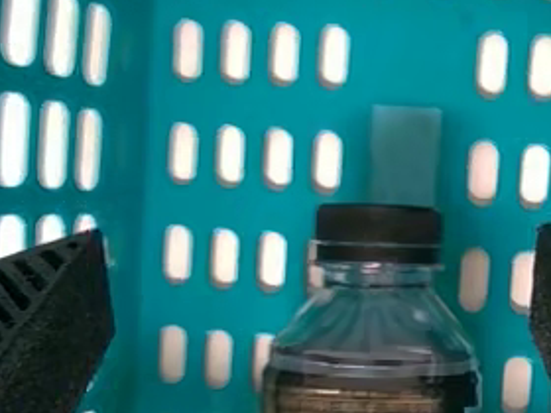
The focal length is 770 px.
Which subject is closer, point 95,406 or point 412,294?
point 412,294

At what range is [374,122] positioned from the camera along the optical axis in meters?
0.276

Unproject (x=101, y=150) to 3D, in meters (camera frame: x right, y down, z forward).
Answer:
(-0.061, -0.020, 0.284)

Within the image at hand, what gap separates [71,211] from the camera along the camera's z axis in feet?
0.892

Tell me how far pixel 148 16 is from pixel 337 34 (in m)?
0.071

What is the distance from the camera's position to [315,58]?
0.935 ft

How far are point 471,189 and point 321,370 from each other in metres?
0.094

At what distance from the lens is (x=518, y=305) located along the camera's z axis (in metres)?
0.271

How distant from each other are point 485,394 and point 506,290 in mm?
40

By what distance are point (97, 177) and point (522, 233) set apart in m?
0.153

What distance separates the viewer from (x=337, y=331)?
226mm

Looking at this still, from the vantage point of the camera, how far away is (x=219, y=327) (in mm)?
298

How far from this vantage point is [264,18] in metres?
0.289

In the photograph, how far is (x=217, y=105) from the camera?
29.4 cm

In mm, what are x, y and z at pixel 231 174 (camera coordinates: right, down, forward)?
(-16, -12, 294)

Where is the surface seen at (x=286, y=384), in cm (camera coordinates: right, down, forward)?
(0.3, 5.2, 22.5)

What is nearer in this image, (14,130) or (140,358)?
(14,130)

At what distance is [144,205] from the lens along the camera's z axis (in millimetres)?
301

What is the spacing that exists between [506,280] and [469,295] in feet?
0.048

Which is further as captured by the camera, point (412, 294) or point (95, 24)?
point (95, 24)

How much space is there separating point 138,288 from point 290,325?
0.272 feet
